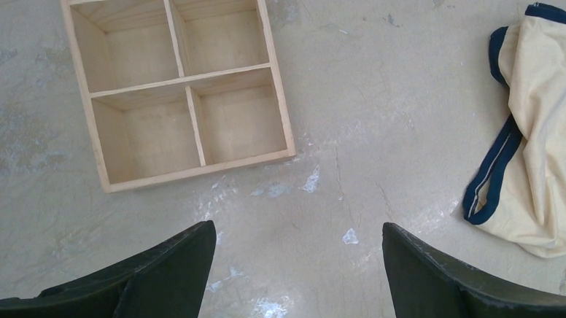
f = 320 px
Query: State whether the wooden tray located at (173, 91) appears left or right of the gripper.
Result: Left, I think.
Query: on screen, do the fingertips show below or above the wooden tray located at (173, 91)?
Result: In the photo, the fingertips are below the wooden tray located at (173, 91).
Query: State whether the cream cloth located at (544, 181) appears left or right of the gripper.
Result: Right, I think.
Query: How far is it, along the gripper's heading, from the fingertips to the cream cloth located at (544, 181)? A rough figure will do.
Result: Something like 0.14 metres.
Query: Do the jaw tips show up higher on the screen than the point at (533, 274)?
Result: Yes.
